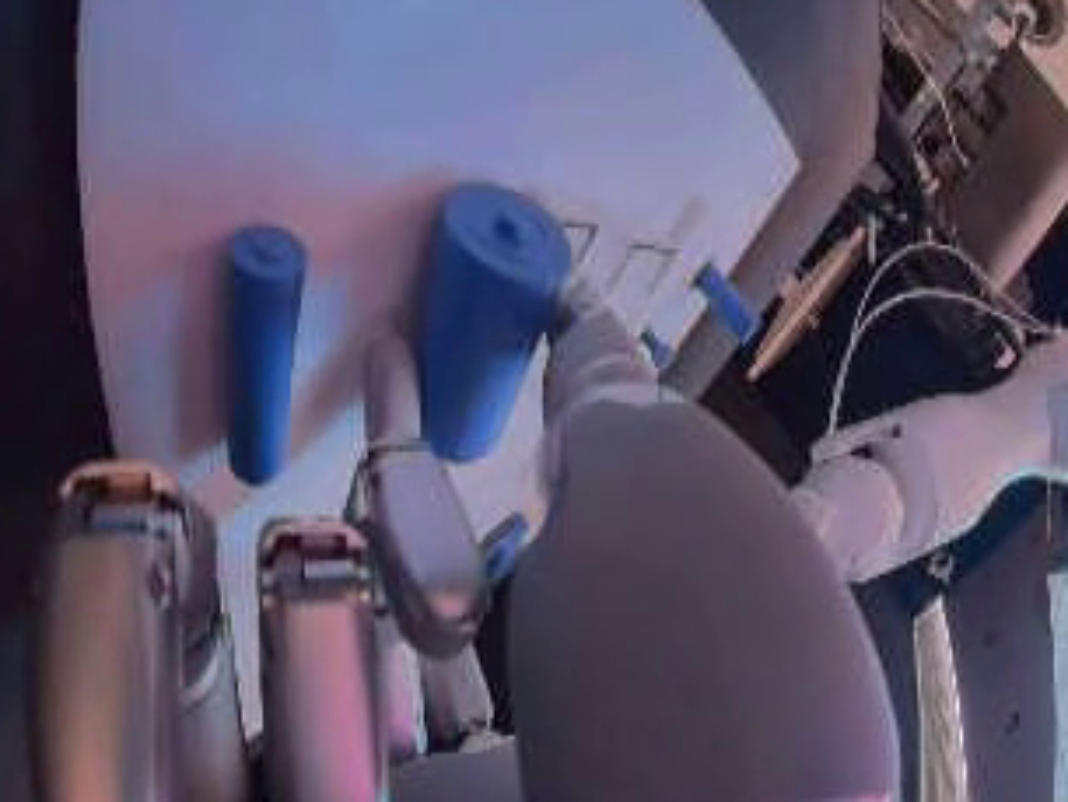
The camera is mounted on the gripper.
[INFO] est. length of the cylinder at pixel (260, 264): 1.8in
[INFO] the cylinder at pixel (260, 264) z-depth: 2.9in
